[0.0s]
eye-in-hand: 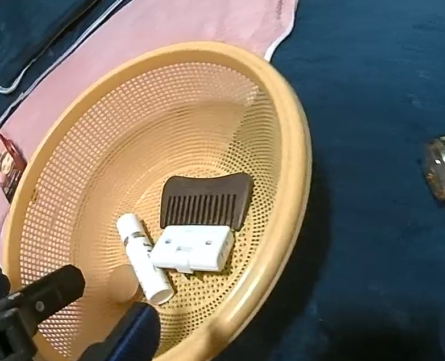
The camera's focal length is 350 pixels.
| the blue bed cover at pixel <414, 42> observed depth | 31.3 cm. |
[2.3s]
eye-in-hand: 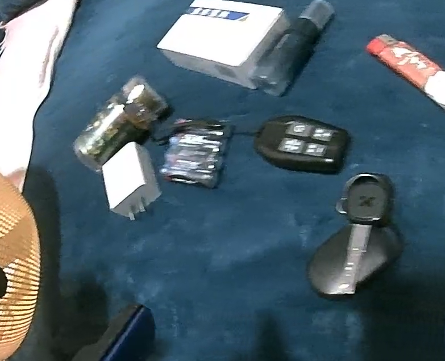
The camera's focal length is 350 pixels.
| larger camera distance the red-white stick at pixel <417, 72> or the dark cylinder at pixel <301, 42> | The dark cylinder. |
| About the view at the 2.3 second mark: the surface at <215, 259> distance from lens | 23.3 cm. |
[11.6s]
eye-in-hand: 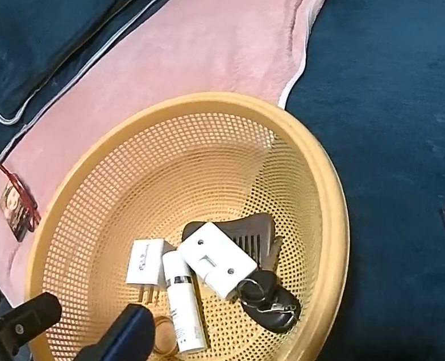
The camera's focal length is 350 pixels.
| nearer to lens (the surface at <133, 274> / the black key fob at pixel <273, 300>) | The black key fob at pixel <273, 300>. |
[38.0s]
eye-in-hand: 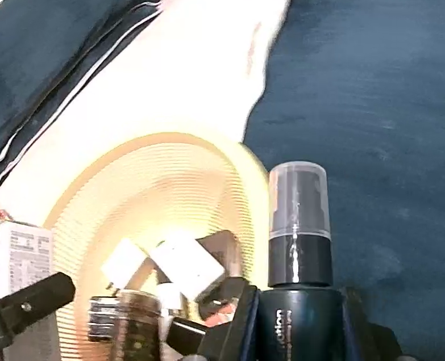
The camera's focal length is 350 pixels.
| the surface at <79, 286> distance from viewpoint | 36.2 cm. |
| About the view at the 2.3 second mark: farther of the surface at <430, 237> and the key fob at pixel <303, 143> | The key fob at pixel <303, 143>. |
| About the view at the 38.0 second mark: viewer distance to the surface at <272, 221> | 11.9 cm. |
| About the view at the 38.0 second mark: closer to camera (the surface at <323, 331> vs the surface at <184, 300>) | The surface at <323, 331>. |
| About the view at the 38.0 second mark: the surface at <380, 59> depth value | 38.3 cm. |
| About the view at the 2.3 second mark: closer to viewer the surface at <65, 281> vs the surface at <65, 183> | The surface at <65, 281>. |
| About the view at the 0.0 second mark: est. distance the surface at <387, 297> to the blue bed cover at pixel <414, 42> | 27.2 cm. |
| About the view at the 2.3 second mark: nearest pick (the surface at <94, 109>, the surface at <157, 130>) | The surface at <157, 130>. |
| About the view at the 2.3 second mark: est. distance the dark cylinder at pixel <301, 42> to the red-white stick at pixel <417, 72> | 9.4 cm. |
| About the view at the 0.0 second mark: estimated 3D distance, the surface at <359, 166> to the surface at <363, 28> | 19.7 cm. |
